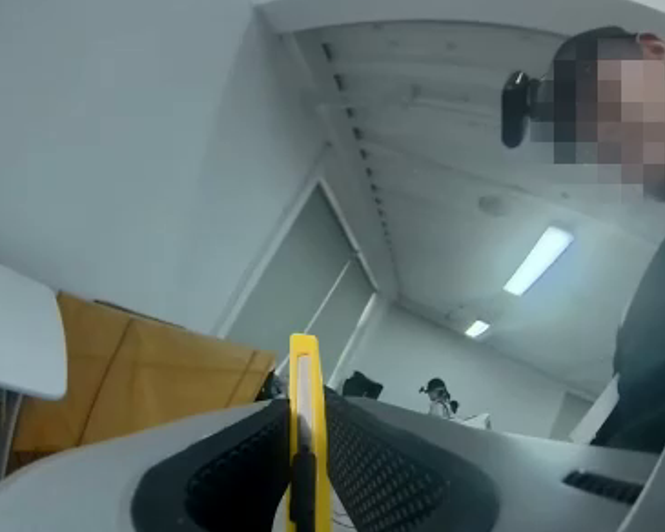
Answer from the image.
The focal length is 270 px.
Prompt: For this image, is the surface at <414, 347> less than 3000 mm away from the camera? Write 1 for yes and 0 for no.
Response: 0

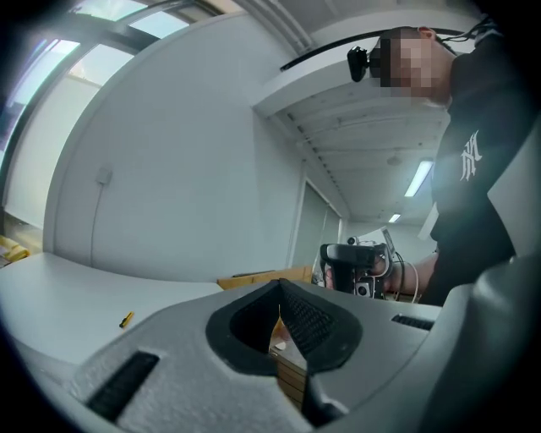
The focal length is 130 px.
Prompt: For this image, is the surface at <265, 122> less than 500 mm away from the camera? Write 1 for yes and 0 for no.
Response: 0

